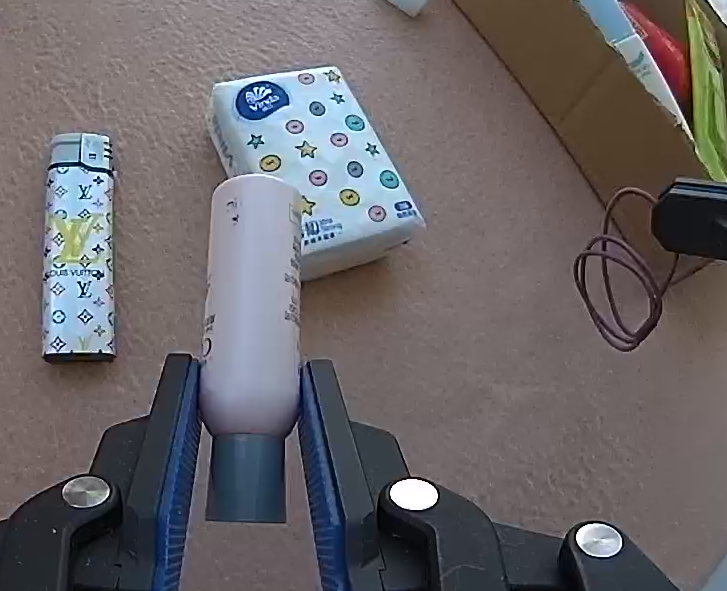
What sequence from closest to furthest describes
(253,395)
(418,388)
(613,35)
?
(253,395) → (418,388) → (613,35)

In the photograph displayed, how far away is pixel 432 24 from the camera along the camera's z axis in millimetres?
311

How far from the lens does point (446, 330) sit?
0.774 feet

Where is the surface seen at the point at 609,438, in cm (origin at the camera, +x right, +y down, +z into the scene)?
(10.7, 6.3, 24.7)

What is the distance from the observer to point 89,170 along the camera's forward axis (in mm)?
192

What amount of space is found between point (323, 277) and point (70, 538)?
0.16 meters

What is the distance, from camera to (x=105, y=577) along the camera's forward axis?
0.216 feet

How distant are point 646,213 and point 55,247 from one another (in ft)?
0.86

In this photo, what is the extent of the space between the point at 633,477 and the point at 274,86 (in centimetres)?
22.1

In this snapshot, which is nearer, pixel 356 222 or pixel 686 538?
pixel 356 222

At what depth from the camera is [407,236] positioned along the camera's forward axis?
219mm

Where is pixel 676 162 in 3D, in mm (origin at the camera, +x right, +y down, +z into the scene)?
(147, -55, 254)

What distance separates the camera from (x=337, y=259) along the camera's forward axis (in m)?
0.21

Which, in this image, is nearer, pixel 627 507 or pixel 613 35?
pixel 627 507

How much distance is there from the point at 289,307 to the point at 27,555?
76 mm

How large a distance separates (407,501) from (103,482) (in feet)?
0.14

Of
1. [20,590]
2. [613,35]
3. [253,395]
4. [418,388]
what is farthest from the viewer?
[613,35]

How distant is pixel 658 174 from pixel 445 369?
0.464 feet

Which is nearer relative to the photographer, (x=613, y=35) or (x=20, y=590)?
(x=20, y=590)

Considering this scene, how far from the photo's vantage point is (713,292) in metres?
0.32

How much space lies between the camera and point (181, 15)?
24.9 cm

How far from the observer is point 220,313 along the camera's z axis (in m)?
0.12

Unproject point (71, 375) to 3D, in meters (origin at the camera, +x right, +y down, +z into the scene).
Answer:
(-0.089, 0.027, 0.176)
